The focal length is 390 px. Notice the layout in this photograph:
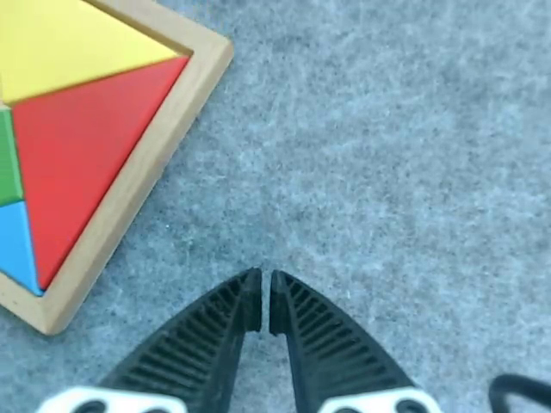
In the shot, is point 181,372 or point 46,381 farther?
point 46,381

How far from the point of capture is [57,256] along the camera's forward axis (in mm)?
134

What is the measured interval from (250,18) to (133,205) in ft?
0.276

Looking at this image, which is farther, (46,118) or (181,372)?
(46,118)

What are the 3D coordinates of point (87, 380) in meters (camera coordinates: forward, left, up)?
(0.137, 0.070, -0.061)

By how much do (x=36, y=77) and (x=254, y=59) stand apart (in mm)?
80

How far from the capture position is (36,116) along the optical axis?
14.0 cm

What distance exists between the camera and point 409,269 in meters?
0.135

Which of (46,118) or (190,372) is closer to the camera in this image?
(190,372)

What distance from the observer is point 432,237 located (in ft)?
0.446

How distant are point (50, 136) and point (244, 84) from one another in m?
0.072

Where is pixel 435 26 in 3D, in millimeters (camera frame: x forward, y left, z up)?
(146, -56, 68)

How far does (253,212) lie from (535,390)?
110mm

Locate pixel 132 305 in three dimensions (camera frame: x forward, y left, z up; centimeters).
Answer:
(13.9, 5.5, -3.5)

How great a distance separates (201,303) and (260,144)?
6.4cm

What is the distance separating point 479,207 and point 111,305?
0.441ft

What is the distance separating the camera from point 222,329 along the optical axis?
9.8 cm

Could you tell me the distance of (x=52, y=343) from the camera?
5.47 inches

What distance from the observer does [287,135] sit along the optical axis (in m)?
0.144

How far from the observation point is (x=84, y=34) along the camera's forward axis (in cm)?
14.4

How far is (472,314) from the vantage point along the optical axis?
0.132 metres
